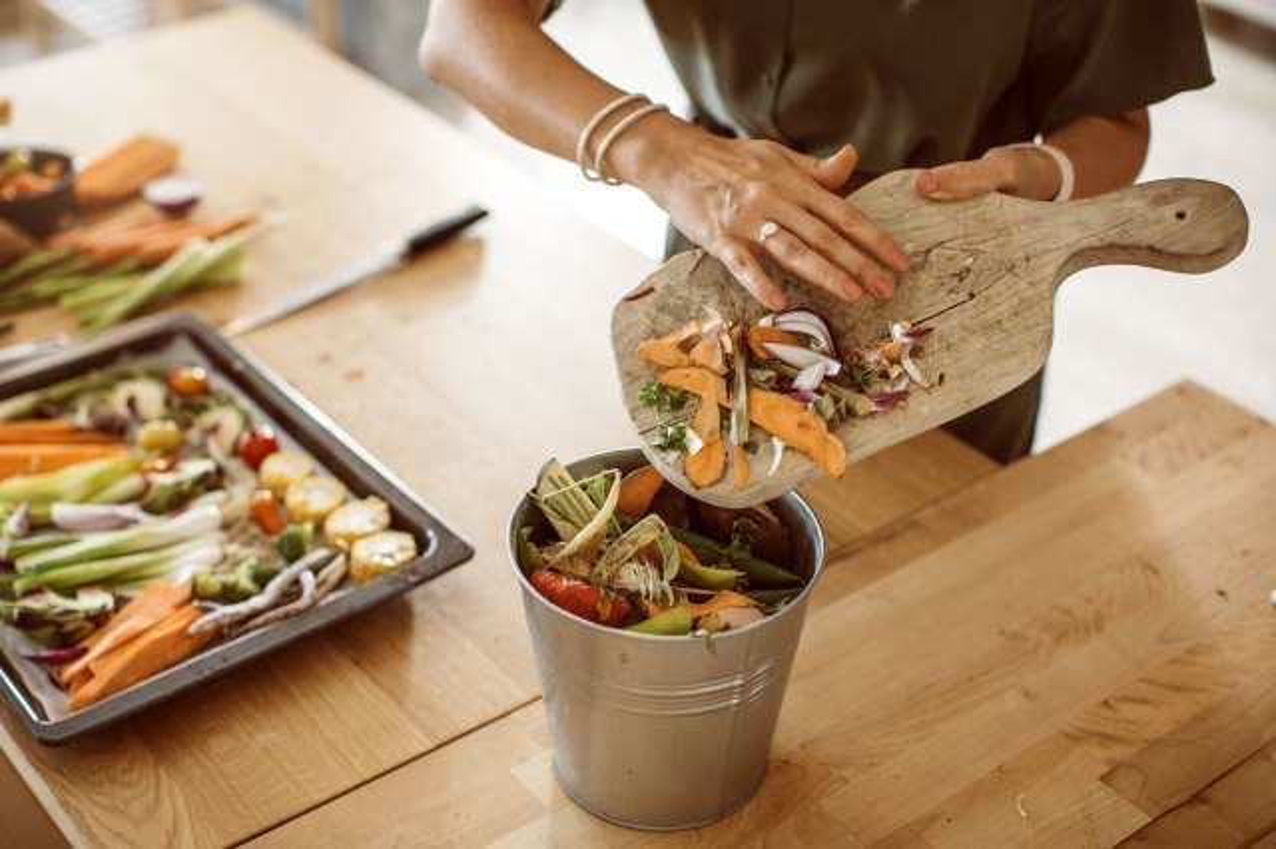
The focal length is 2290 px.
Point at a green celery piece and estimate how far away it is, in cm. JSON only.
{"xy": [120, 566], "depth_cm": 167.0}
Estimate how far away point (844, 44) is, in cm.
174.8
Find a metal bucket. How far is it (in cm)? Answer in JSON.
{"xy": [664, 692], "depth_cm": 138.0}
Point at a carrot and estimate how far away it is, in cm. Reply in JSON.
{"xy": [142, 656], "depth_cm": 156.9}
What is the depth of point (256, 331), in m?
1.990
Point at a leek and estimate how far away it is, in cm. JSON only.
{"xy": [124, 541], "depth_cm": 169.4}
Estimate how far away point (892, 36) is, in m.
1.734
